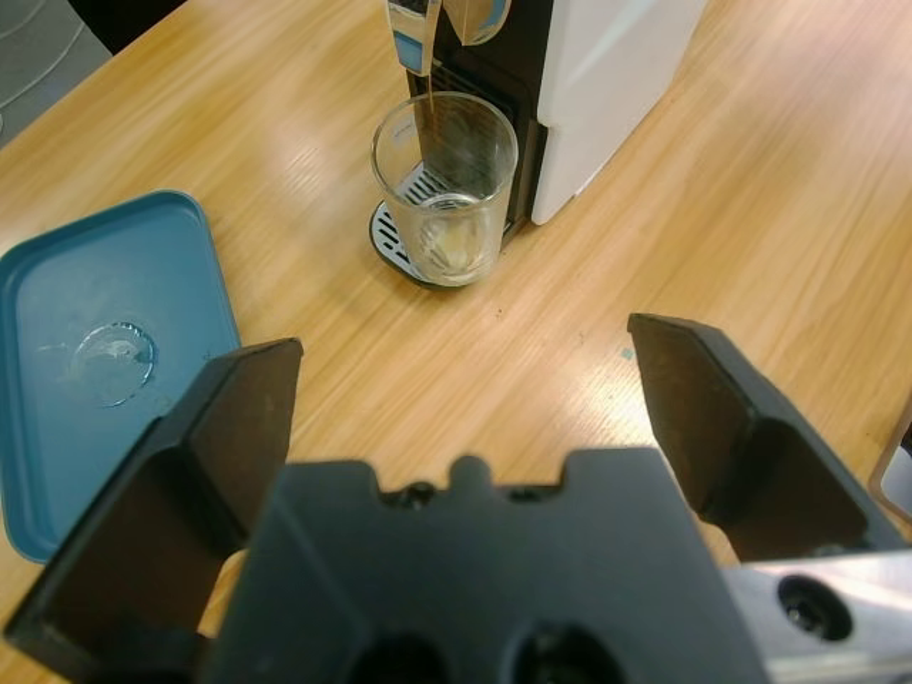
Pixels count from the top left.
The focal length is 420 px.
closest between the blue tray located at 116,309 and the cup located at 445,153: cup
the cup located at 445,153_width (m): 0.07
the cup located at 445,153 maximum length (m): 0.10
